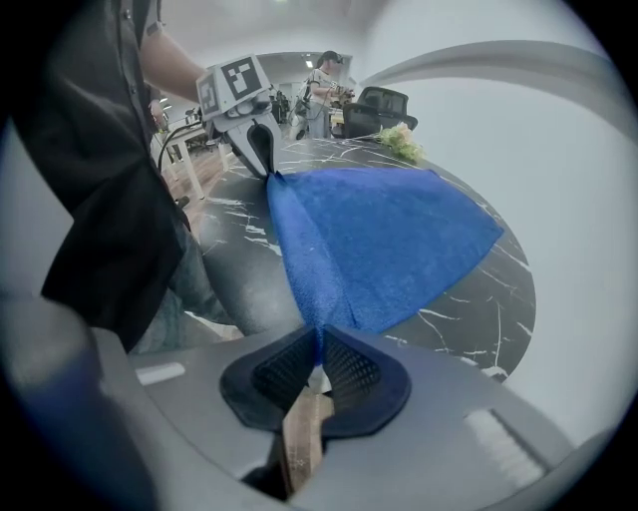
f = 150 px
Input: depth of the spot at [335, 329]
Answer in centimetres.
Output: 9.7
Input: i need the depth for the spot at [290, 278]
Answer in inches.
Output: 5.5
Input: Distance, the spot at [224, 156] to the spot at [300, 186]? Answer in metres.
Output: 2.383
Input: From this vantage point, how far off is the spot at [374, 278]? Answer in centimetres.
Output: 14.2
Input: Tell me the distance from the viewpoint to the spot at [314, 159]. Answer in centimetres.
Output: 34.9
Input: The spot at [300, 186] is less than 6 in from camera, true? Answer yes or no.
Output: no
